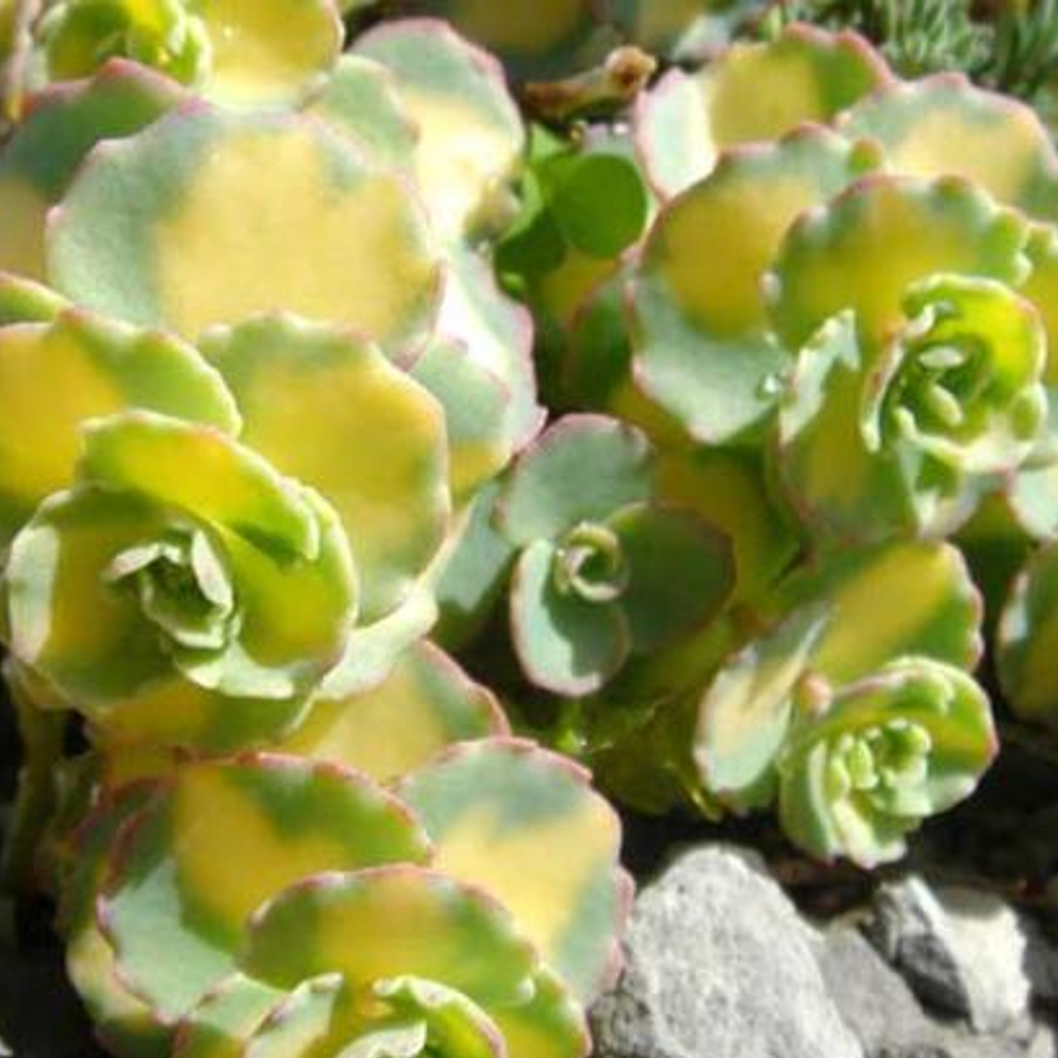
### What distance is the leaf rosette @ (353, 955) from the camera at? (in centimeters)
26.5 centimeters

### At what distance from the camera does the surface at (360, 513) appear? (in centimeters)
26.3 centimeters

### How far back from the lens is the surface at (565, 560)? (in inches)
11.6 inches

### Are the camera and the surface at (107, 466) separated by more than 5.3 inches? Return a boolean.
true

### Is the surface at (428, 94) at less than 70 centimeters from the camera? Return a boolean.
true

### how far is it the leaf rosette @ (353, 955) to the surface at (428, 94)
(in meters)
0.087 meters

